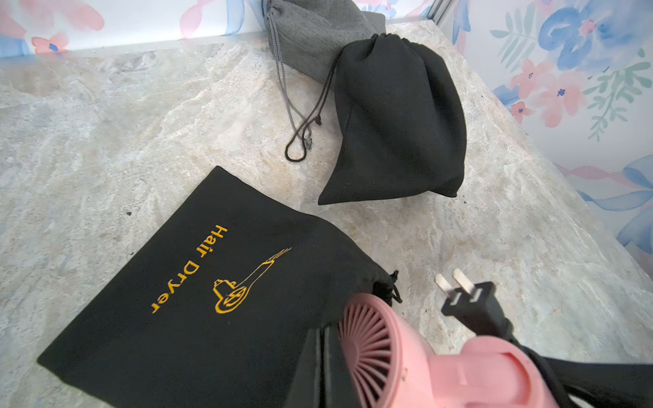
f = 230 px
Q: Distance from camera to the bulging black drawstring pouch at [395, 123]: does it exceed 100 millimetres?
A) No B) Yes
A: B
Q: Distance from camera to the flat black pouch at [177, 282]: does it exceed 500 millimetres?
A) Yes B) No
A: B
Q: Distance from camera to the point at [507, 142]: does it exceed 300 millimetres?
A) No B) Yes
A: B
Q: Distance from camera to the grey pouch at [310, 35]: does it exceed 100 millimetres?
A) No B) Yes
A: B
Q: Distance from camera to the point at [398, 152]: does it exceed 120 millimetres?
A) No B) Yes
A: B
